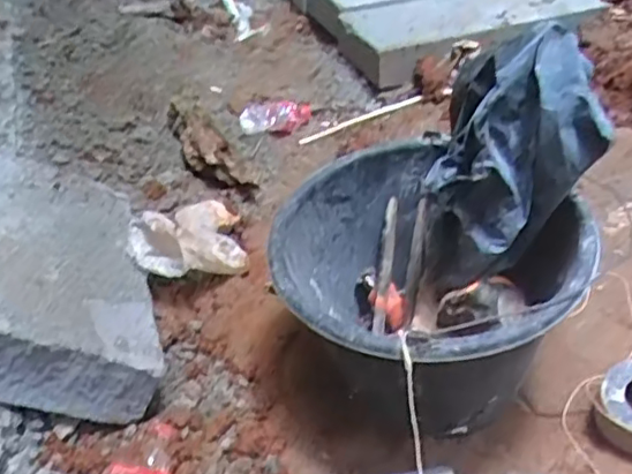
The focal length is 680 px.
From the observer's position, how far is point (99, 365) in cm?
64.6

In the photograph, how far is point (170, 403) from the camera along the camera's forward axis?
690 millimetres

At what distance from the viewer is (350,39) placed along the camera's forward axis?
4.315 feet

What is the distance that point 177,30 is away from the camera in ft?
4.841

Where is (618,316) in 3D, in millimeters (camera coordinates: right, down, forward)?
(333, 88, 731)

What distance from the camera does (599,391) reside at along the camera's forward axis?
635 millimetres

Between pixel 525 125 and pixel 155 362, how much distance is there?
415 millimetres

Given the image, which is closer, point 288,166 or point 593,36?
point 288,166

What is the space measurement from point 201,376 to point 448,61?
2.496ft

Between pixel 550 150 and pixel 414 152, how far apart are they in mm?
190

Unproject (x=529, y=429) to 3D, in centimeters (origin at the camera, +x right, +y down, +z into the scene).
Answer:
(21.3, 19.2, 66.5)

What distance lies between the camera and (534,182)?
0.561 m

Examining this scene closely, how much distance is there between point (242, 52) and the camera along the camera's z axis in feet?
4.763

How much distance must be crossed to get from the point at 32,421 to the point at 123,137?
1.818 feet

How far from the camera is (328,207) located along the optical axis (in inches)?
27.19

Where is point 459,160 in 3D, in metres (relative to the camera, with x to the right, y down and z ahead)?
(0.127, -0.067, 0.593)

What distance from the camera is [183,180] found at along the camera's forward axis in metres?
1.019

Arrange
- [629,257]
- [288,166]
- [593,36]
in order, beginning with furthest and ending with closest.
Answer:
[593,36], [288,166], [629,257]

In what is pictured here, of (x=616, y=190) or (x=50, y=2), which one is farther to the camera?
(x=50, y=2)

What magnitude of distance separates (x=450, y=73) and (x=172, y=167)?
50.8cm

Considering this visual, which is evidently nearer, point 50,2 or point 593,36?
point 593,36

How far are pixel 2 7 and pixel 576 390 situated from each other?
4.322 feet

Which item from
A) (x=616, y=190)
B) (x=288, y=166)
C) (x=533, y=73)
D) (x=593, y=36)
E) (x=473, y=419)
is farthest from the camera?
(x=593, y=36)
